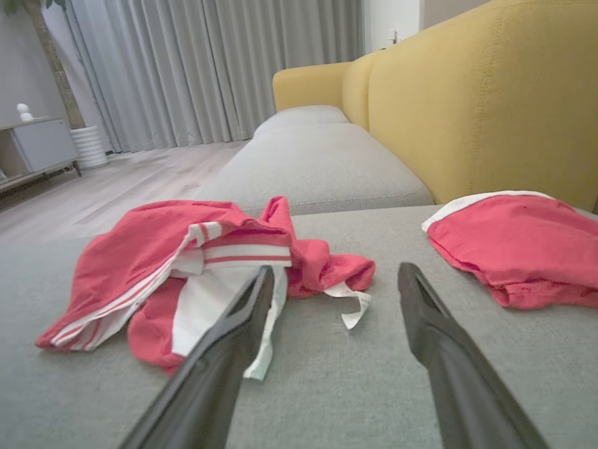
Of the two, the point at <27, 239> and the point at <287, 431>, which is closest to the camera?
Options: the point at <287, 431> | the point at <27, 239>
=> the point at <287, 431>
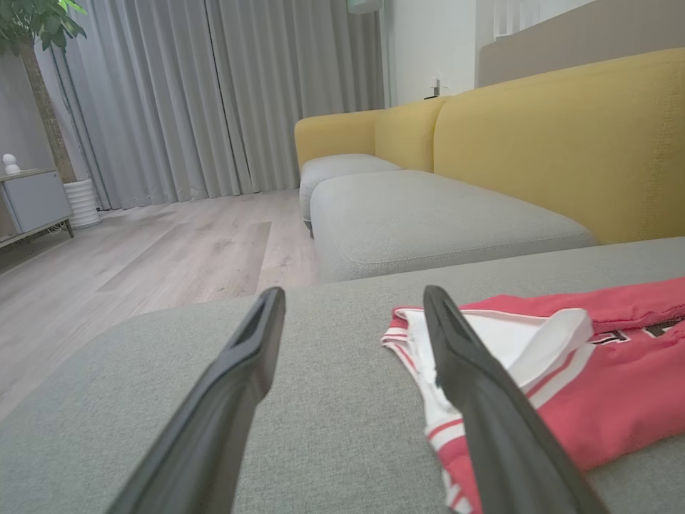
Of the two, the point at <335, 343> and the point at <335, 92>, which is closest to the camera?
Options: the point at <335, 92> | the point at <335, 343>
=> the point at <335, 343>
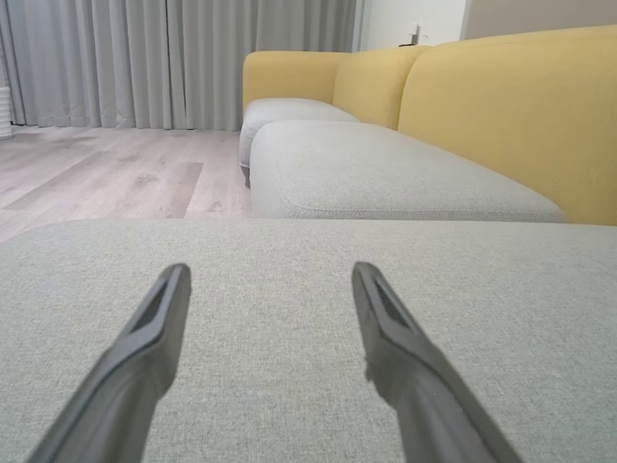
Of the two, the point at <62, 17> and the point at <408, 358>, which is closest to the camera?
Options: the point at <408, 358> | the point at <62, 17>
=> the point at <408, 358>
